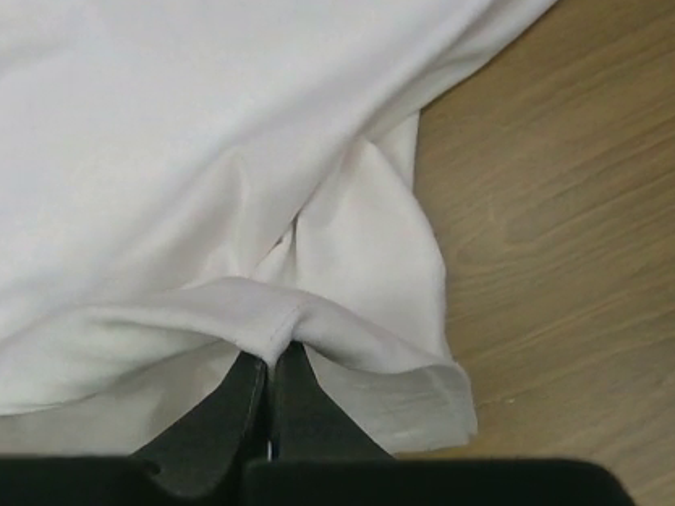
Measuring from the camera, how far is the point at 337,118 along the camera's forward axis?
11.67 inches

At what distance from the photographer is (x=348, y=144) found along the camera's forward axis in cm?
29.8

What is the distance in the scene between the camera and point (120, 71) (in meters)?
0.323

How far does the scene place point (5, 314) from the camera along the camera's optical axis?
0.311m

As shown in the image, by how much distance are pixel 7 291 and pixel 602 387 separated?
0.942ft

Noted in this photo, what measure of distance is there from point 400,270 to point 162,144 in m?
0.133

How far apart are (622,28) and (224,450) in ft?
0.960

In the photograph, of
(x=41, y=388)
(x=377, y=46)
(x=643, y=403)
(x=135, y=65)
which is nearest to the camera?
(x=41, y=388)

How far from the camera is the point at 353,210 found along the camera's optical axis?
0.977ft

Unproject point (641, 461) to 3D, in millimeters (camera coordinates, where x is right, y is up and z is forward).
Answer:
(129, -89, 273)

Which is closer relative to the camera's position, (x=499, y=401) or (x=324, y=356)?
(x=324, y=356)

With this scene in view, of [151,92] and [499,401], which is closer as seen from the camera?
[499,401]

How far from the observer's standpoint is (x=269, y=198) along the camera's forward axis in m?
0.296

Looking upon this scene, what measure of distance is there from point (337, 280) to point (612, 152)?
13.7 cm

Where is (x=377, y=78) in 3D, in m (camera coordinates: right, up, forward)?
(0.018, 0.080, 0.296)

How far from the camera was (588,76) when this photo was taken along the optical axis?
0.299m

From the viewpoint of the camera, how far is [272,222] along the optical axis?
0.979 feet

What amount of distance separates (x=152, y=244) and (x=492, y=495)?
0.289 m

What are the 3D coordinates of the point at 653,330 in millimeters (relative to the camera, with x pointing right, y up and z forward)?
(136, -34, 280)

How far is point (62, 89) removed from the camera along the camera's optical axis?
32.8 cm

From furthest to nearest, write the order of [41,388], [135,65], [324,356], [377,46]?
[135,65] > [377,46] > [41,388] > [324,356]

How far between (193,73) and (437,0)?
0.122 metres

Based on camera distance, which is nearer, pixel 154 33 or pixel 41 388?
pixel 41 388
